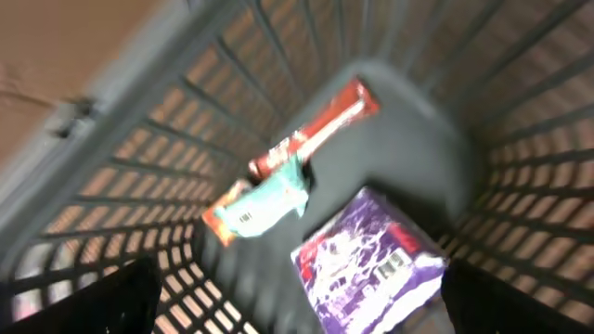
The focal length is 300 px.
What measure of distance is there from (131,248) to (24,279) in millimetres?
86

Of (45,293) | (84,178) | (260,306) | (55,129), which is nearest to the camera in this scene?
(55,129)

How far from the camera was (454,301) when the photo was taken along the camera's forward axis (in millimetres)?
89

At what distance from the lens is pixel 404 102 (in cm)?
36.8

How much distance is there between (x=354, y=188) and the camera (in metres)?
0.367

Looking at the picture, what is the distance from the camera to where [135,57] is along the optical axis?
0.497 ft

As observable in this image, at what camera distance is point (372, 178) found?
0.366 metres

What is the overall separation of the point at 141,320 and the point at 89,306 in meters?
0.026

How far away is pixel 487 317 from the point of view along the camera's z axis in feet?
0.250

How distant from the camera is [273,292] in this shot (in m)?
0.374

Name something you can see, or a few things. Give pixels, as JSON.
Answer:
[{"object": "red bar", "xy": [316, 130]}, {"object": "purple packet", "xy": [366, 255]}, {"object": "teal packet", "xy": [264, 200]}]

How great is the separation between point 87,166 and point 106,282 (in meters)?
0.126

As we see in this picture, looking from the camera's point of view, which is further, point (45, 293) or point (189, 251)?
point (189, 251)

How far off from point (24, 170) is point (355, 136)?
1.000 feet

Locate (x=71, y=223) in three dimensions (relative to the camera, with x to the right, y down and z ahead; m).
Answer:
(-0.152, 0.037, 0.199)

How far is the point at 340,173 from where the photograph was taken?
1.214 feet

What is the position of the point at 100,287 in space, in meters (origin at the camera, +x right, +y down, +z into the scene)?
(-0.048, 0.029, 0.073)

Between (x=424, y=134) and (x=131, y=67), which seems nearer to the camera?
(x=131, y=67)
